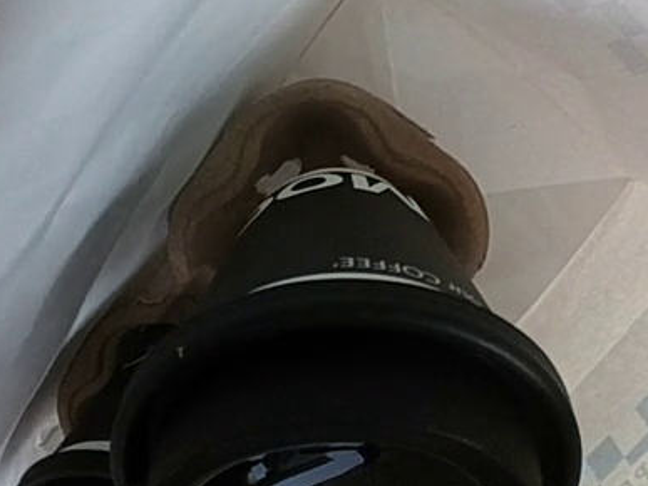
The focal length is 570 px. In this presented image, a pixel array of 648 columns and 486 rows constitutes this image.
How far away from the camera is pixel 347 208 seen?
0.420 feet

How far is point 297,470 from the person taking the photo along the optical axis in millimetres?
75

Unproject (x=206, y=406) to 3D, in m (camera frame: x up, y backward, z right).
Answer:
(-0.023, -0.079, -0.017)

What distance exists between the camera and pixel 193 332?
8.2 cm

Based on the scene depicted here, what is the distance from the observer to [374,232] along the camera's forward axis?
0.365ft

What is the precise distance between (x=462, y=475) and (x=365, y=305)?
2.8 centimetres

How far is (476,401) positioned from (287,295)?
3.1 centimetres

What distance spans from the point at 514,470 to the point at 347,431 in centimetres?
2.5

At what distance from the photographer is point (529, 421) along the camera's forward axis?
0.086 metres

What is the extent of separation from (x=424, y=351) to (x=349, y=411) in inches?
0.63

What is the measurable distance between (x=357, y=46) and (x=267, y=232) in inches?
5.30

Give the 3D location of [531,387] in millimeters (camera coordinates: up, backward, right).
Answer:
(-23, -83, 32)

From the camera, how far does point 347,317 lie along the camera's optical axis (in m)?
0.080

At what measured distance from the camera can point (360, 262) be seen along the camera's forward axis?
9.3cm

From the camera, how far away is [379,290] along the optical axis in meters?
0.082

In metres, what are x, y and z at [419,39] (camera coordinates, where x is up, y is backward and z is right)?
(0.086, -0.230, 0.040)

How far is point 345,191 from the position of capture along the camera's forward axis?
14.0 cm
